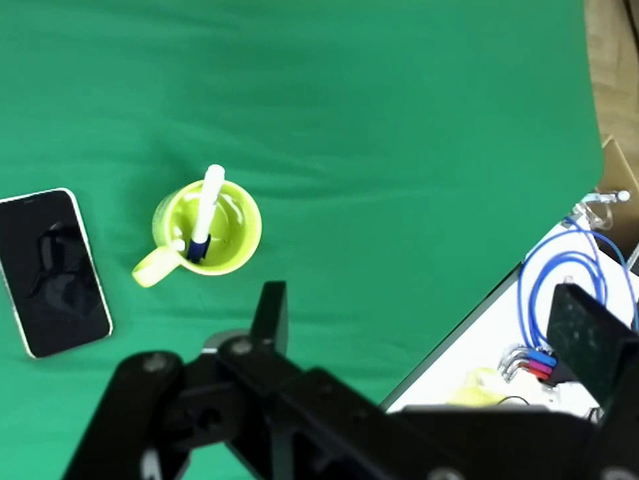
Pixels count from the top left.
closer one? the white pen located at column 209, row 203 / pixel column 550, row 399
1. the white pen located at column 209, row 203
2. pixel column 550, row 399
1

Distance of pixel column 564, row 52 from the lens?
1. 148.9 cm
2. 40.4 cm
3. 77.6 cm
3

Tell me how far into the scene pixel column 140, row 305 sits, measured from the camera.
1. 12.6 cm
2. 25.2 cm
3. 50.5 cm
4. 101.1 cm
3

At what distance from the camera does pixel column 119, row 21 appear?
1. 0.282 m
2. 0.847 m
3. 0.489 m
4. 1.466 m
3

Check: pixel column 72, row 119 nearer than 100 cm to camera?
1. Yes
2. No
1

